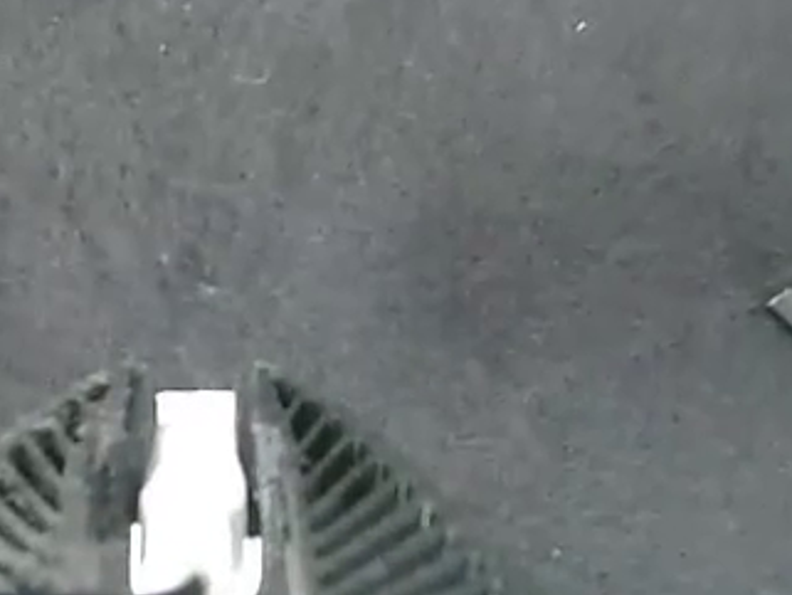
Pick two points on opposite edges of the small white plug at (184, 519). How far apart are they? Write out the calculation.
Actual span ~ 1.2 cm
Edge pixels: (136, 519), (252, 519)
Span in pixels = 252 - 136 = 116 px
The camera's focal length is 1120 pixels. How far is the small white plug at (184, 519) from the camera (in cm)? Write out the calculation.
Depth = focal length * actual span / span in pixels = 1120 * 1.2 / 116 = 11.6 cm
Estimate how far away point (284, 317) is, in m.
0.18
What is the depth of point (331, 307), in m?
0.18
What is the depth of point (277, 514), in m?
0.11
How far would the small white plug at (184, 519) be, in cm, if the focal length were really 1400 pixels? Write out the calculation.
Depth = focal length * actual span / span in pixels = 1400 * 1.2 / 116 = 14.5 cm
